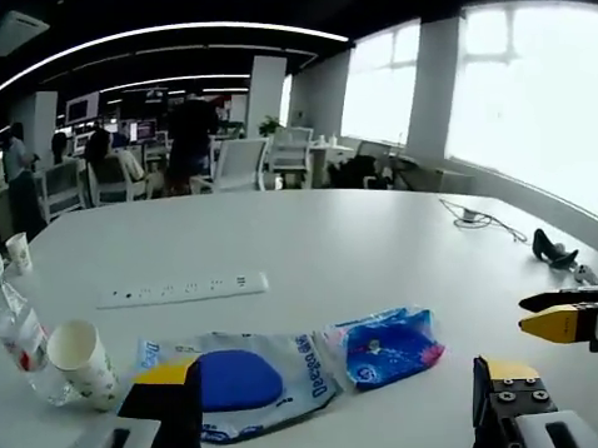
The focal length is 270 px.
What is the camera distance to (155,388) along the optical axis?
0.073 m

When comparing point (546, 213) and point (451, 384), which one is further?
point (546, 213)

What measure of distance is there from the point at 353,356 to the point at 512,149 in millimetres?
2307

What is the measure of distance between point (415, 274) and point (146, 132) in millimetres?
3368

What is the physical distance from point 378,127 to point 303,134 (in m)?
1.126

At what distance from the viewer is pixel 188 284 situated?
0.408m

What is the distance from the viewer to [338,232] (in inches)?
25.56

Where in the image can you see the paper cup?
(81, 362)

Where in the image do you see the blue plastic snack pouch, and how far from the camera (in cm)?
(385, 347), 28.2 cm

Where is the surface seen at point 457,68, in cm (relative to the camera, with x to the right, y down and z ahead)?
(153.8, -166.5, 201.6)

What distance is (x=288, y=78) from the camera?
6.261 m

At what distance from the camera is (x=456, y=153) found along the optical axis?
2.219 meters

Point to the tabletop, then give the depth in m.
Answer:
(404, 255), 0.547 m

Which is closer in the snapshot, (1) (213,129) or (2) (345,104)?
(1) (213,129)

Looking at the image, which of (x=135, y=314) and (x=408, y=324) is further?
(x=135, y=314)

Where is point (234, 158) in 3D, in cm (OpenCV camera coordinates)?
(-49.6, -50.4, 194.4)

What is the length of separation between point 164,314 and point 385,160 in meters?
2.615

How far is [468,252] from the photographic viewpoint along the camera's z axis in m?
0.584

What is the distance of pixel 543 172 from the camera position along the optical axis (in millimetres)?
1353

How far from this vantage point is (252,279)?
434 millimetres
